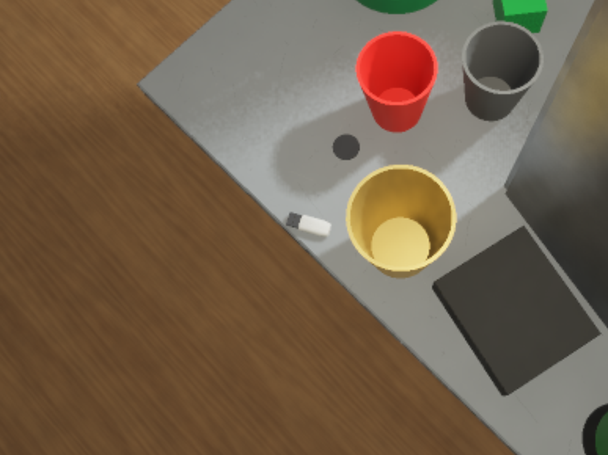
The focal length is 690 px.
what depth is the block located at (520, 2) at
approx. 60.7 centimeters
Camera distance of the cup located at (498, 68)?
approx. 61.6 centimeters
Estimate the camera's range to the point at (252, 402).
approx. 143.3 centimeters
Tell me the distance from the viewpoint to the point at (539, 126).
approx. 46.2 centimeters
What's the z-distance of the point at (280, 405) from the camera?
approx. 142.4 centimeters
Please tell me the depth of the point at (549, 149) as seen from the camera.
approx. 46.1 centimeters
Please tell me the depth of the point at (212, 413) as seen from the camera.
approx. 143.8 centimeters
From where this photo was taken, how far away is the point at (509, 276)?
approx. 55.4 centimeters
